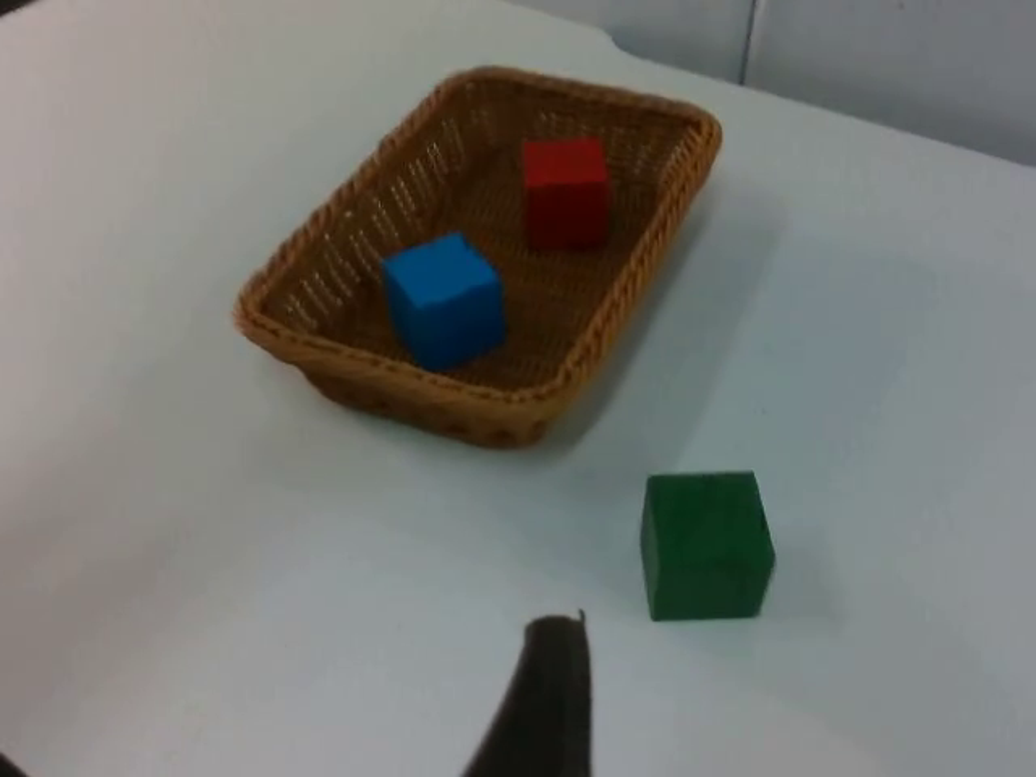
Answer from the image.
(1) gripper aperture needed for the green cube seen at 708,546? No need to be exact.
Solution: From the image, the width of the green cube seen at 708,546 is estimated at 2 inches.
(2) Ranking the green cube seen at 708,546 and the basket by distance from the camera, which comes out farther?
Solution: Of the green cube seen at 708,546 and the basket, the one with the larger depth is the basket.
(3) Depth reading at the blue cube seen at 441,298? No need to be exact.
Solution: Seen from the camera, the blue cube seen at 441,298 lies at a depth of 20 inches.
